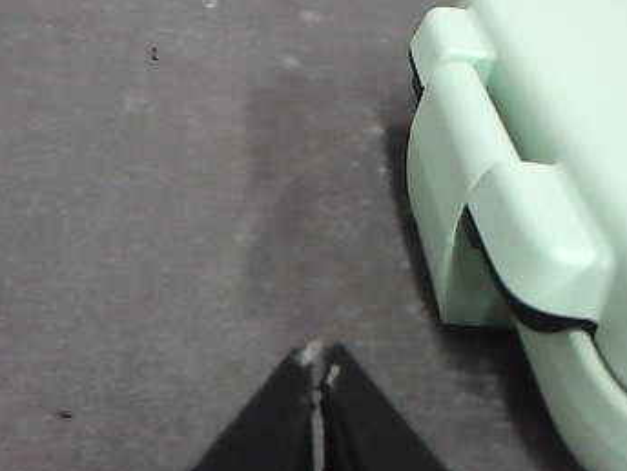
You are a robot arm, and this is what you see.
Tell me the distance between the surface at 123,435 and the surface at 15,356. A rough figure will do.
Approximately 5 centimeters.

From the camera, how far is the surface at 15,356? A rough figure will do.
Approximately 27 centimeters.

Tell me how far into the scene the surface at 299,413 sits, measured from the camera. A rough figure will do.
Approximately 10 centimeters.

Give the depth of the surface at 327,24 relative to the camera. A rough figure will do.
Approximately 52 centimeters.

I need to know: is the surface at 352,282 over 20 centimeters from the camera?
Yes.

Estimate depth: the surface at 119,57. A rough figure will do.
Approximately 44 centimeters.

